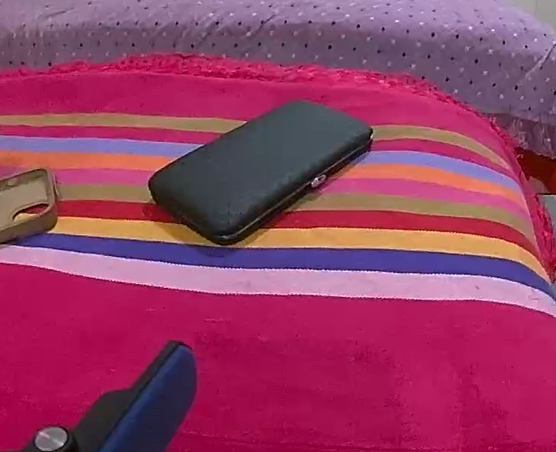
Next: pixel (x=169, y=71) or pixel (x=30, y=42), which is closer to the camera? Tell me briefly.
Pixel (x=169, y=71), by the look of it.
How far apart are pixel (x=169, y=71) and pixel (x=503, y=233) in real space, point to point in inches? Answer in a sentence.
I get 13.1 inches.
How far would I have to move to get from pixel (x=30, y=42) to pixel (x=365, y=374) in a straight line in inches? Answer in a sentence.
The distance is about 46.1 inches.
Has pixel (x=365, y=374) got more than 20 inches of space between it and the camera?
No.
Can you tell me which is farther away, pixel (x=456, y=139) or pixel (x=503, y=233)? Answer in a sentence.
Pixel (x=456, y=139) is deeper.
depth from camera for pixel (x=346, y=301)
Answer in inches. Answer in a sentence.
Its depth is about 8.7 inches.
